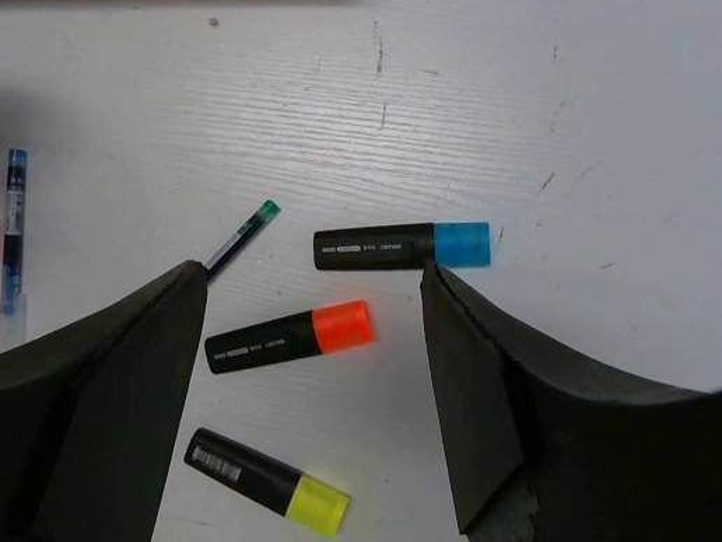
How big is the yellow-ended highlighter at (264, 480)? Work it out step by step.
Actual size ≈ 10.3 cm
Edges: (191, 444), (341, 519)
Size in the image = √((341 - 191)² + (519 - 444)²) = 168 px
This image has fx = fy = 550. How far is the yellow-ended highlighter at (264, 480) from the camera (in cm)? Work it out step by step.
Depth = focal length × actual size / size in the image = 550 × 10.3 / 168 = 33.7 cm
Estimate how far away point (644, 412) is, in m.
0.045
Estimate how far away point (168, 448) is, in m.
0.120
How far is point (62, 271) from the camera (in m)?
0.368
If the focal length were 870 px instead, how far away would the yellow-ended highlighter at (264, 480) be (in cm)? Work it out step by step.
Depth = focal length × actual size / size in the image = 870 × 10.3 / 168 = 53.3 cm
